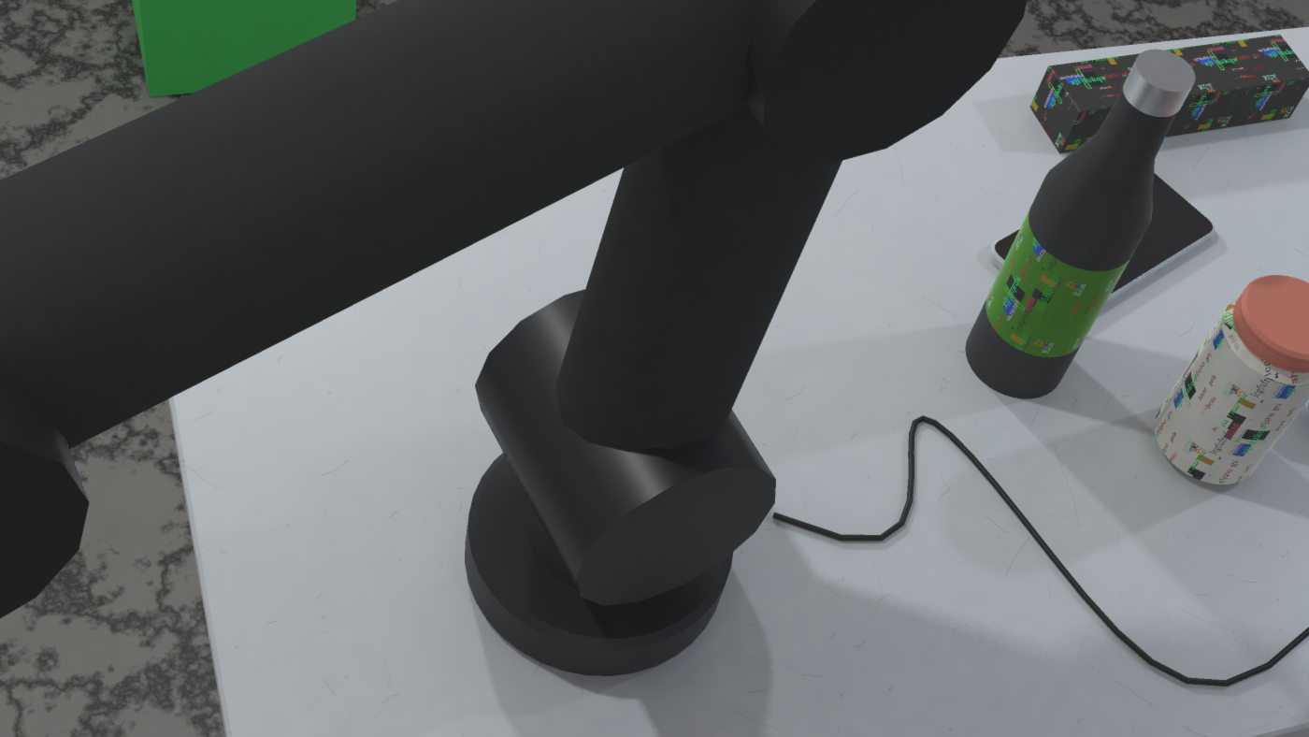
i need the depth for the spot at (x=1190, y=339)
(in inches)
Approximately 41.0 inches.
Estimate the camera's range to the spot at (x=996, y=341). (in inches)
Approximately 38.2 inches.
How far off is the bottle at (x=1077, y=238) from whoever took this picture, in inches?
Approximately 34.9 inches.
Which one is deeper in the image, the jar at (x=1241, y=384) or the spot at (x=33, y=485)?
The jar at (x=1241, y=384).
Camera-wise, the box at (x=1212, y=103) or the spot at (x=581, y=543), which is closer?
The spot at (x=581, y=543).
